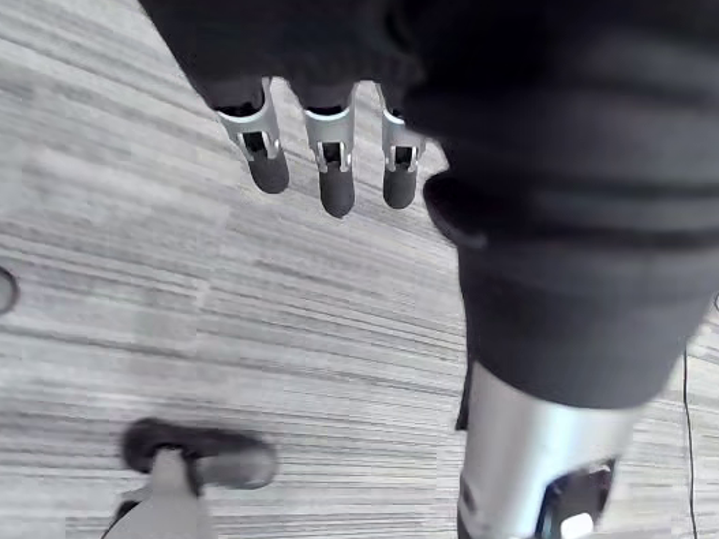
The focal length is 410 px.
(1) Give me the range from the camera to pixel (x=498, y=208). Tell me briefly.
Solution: 68 mm.
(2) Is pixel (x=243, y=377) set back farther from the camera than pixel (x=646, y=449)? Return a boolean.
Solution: False
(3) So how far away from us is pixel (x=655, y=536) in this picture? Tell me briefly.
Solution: Maybe 1092 mm.
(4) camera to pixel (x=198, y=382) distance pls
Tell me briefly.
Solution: Depth: 559 mm.
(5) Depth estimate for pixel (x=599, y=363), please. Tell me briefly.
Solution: About 70 mm.
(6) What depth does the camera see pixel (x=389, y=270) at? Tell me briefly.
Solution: Approximately 664 mm.
